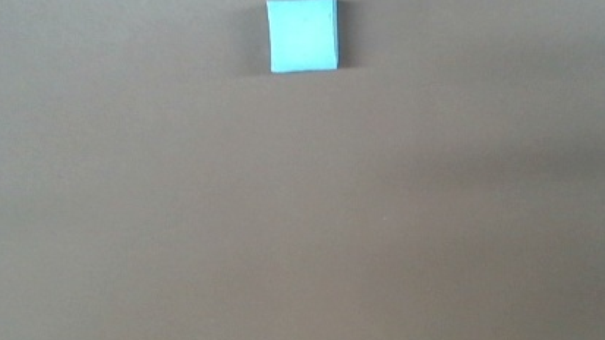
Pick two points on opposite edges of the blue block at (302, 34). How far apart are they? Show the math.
Actual span ≈ 5.7 cm
Edge pixels: (270, 36), (335, 33)
Span in pixels = sqrt((335 - 270)^2 + (36 - 33)^2) = 65 px
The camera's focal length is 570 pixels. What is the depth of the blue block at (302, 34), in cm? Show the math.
Depth = focal length * actual span / span in pixels = 570 * 5.7 / 65 = 50.0 cm
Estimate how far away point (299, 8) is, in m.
0.484
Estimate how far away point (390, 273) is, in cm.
62.0
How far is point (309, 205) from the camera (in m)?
0.601
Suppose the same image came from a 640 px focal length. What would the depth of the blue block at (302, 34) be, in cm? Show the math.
Depth = focal length * actual span / span in pixels = 640 * 5.7 / 65 = 56.1 cm
